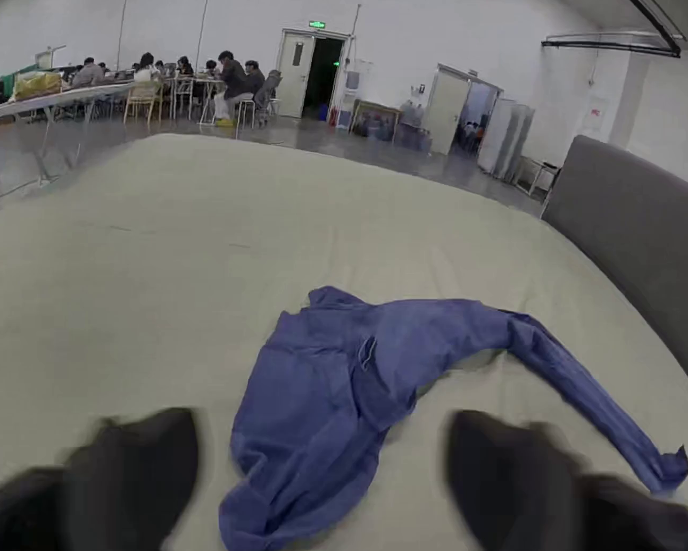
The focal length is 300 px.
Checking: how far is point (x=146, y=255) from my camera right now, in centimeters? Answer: 41.9 centimeters
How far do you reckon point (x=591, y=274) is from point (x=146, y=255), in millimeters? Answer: 1323 millimeters
